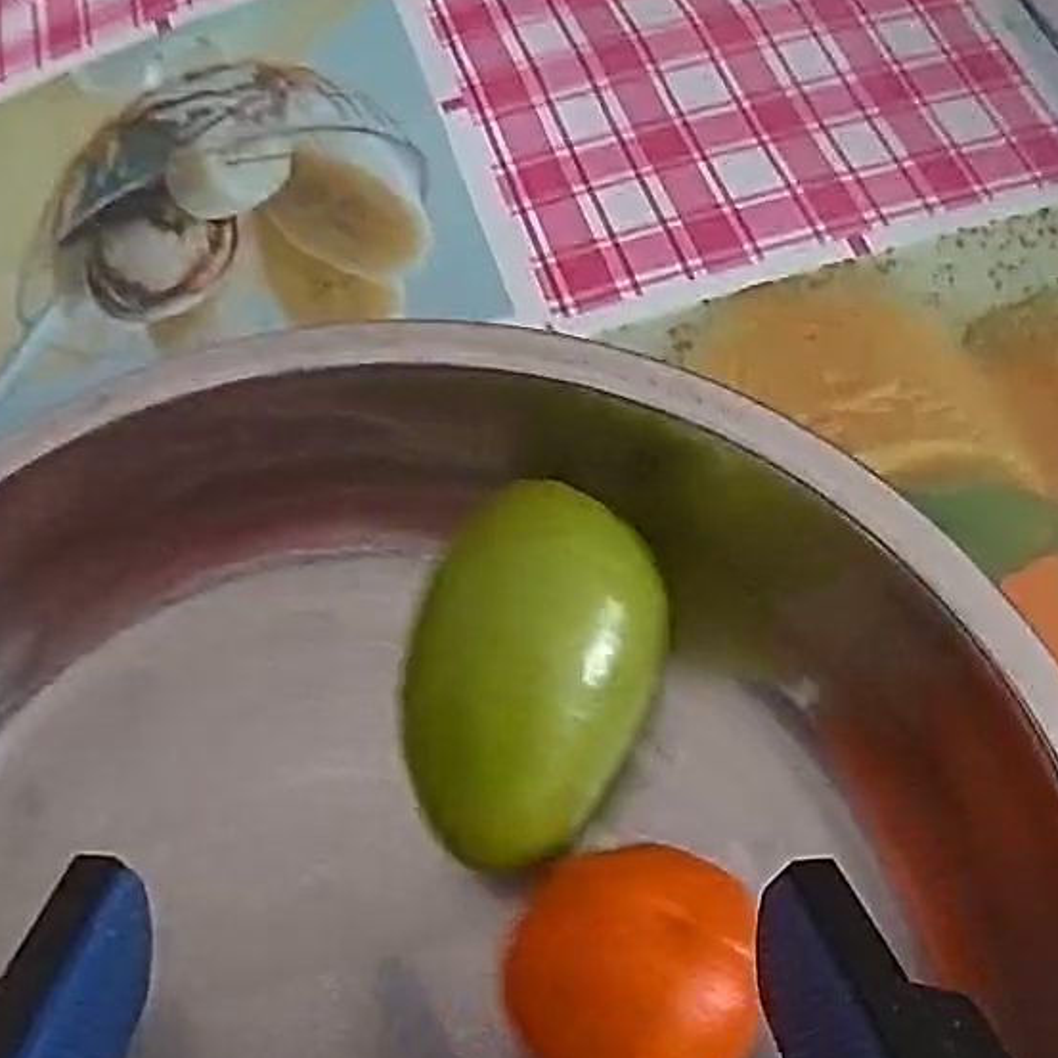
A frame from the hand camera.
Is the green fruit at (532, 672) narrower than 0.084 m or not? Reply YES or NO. YES
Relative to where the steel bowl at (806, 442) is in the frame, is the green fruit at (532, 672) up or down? down
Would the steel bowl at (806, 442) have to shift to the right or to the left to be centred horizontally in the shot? left
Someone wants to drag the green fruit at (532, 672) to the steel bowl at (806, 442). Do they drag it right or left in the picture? right
